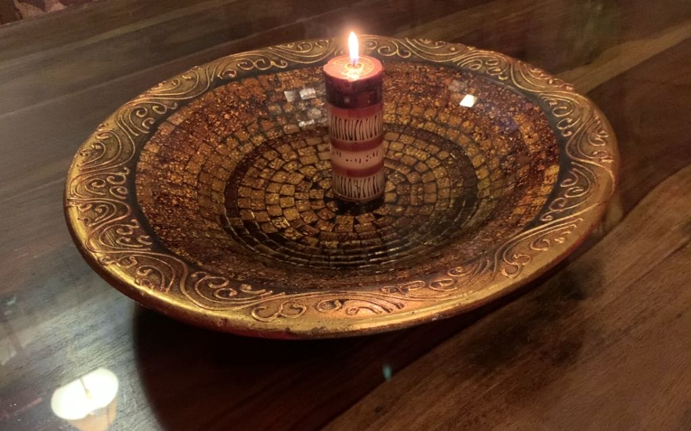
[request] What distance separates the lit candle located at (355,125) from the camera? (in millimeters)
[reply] 610 millimeters.
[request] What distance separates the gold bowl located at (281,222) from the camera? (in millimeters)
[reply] 623 millimeters.
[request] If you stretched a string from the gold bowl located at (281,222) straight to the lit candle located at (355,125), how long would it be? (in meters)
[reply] 0.088 meters.
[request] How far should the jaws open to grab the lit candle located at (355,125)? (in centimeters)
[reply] 3.7 centimeters.
